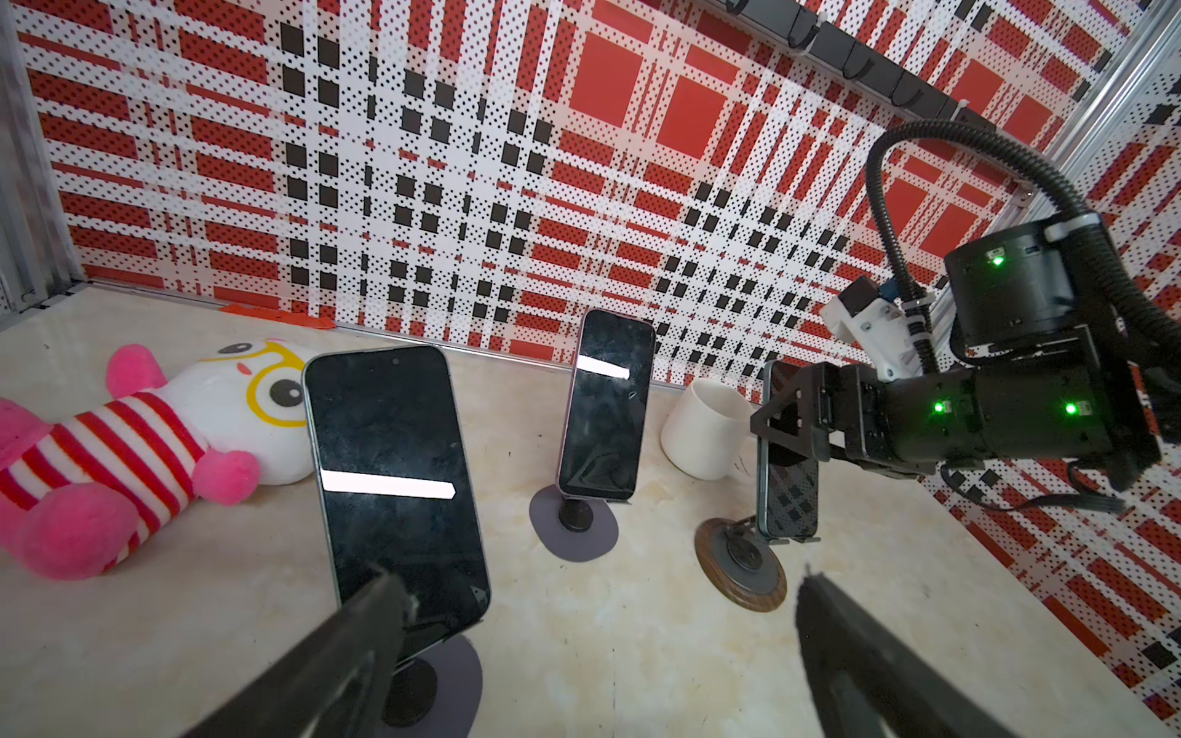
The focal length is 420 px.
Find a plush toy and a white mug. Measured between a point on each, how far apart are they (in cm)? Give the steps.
Plush toy: pixel (206, 434), depth ~ 27.2 cm
White mug: pixel (707, 426), depth ~ 46.6 cm
Difference across the image ~ 37.9 cm
Depth difference = 46.6 - 27.2 = 19.4 cm
Distance = sqrt(difference across the image**2 + depth difference**2) = sqrt(37.9**2 + 19.4**2) = 42.6 cm
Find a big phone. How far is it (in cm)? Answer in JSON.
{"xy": [789, 472], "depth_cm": 38.5}
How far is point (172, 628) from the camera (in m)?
0.24
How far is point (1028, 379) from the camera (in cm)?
22.2
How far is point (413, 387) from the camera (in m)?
0.23
